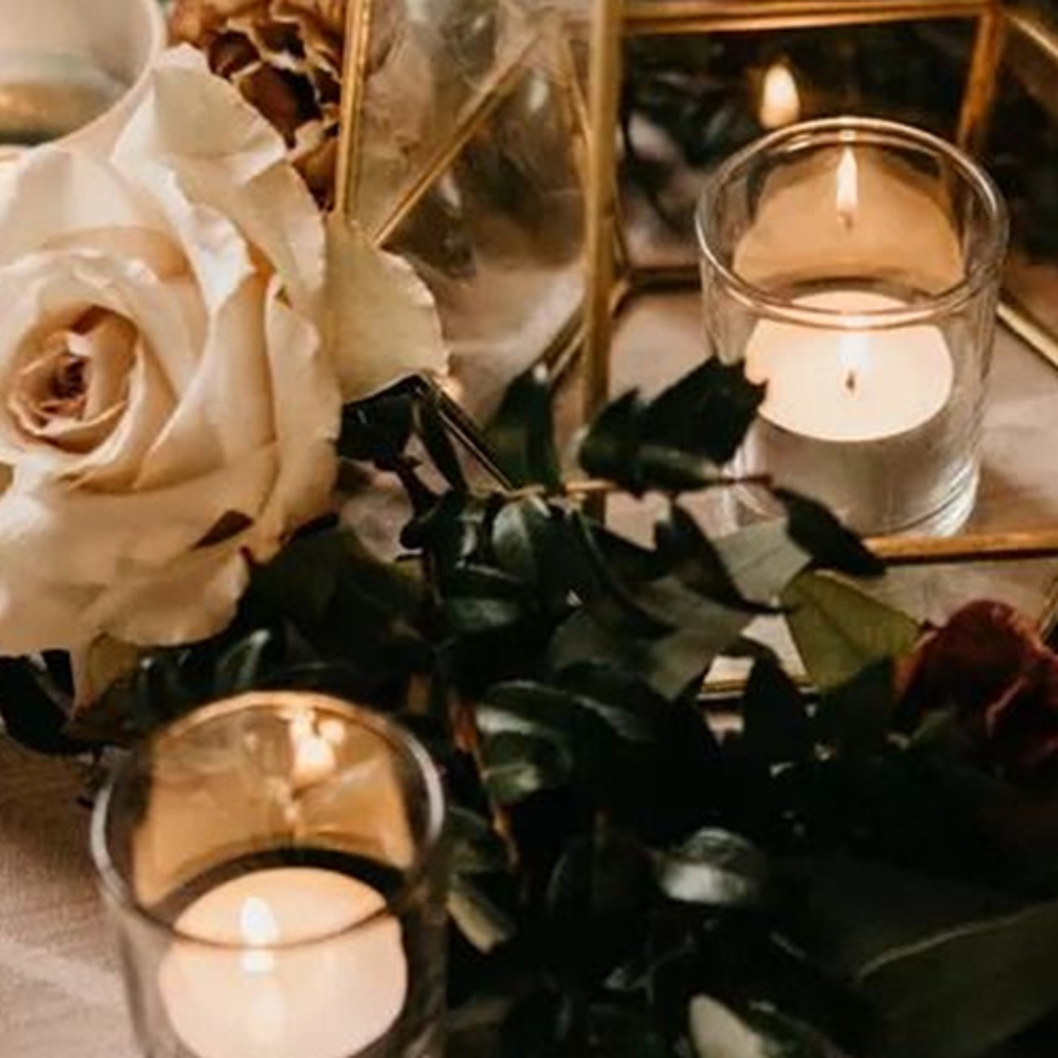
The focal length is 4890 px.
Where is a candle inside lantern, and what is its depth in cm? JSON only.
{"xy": [858, 314], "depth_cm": 82.4}
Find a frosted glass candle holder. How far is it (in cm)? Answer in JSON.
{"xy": [284, 942], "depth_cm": 72.0}
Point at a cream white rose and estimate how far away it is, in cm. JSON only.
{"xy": [119, 384], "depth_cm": 78.0}
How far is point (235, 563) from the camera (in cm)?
78.0
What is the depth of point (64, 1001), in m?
0.80
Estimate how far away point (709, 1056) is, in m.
0.76
